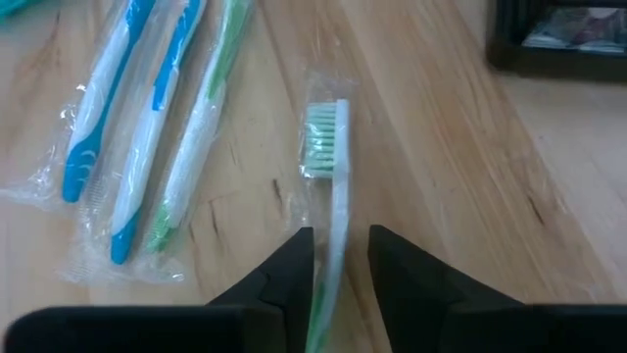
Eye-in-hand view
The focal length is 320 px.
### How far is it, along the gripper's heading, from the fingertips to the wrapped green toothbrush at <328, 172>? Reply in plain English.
The axial distance from the jaws to the wrapped green toothbrush at <328, 172> is 0.013 m.

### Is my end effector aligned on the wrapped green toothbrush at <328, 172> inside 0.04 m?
yes

